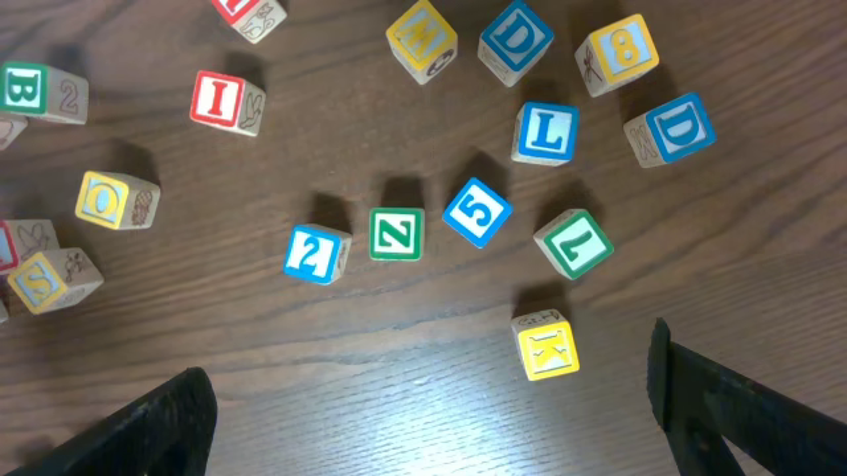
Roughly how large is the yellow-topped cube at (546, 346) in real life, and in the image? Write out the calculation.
Actual size ≈ 3.8 cm
Edges: (538, 312), (554, 376)
Size in the image = √((554 - 538)² + (376 - 312)²) = 66 px
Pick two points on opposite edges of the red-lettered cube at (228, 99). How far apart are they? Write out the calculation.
Actual size ≈ 3.1 cm
Edges: (222, 128), (234, 76)
Size in the image = √((234 - 222)² + (128 - 76)²) = 53 px
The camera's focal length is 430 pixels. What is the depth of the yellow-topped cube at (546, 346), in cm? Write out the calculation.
Depth = focal length · actual size / size in the image = 430 · 3.8 / 66 = 24.8 cm
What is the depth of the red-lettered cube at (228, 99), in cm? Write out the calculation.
Depth = focal length · actual size / size in the image = 430 · 3.1 / 53 = 25.2 cm
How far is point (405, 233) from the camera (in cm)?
25.0
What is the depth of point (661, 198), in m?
0.27
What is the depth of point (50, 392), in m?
0.30
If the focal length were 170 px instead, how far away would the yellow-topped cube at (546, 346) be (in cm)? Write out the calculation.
Depth = focal length · actual size / size in the image = 170 · 3.8 / 66 = 9.8 cm
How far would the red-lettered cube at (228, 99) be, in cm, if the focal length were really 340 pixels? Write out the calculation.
Depth = focal length · actual size / size in the image = 340 · 3.1 / 53 = 19.9 cm
